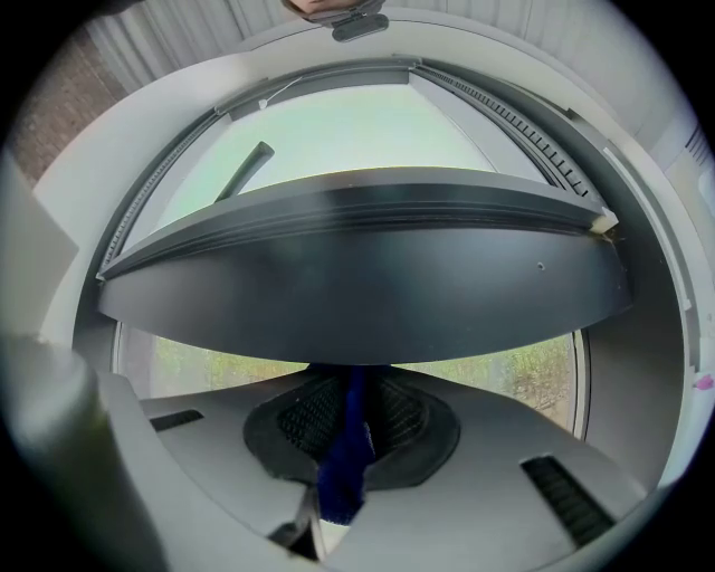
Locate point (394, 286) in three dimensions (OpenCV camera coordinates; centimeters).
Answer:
(1.9, 0.1, 9.0)

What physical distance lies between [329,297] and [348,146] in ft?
0.88

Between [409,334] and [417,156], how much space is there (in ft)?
0.85

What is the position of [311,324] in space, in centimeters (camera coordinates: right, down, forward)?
(-2.8, 2.3, 9.3)

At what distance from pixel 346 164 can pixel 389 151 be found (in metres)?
0.07

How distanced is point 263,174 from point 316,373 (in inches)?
11.54

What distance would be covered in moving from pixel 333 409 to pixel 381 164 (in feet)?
0.90

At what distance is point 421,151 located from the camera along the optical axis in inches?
8.51

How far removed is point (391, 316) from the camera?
0.294ft

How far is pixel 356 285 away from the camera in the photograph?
9.2 centimetres

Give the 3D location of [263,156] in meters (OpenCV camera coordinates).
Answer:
(-0.090, -0.118, 0.121)

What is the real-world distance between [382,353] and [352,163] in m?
0.24

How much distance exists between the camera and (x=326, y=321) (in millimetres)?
93

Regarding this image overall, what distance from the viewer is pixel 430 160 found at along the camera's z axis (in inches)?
8.16

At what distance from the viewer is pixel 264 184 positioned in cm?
20.8

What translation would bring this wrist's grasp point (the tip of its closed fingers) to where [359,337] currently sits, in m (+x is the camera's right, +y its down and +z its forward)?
(0.006, -0.024, -0.017)

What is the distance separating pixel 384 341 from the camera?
0.290 feet

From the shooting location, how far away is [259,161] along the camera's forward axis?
0.12 m

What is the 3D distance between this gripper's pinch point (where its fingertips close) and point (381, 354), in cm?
3.0

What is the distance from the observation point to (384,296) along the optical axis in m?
0.09
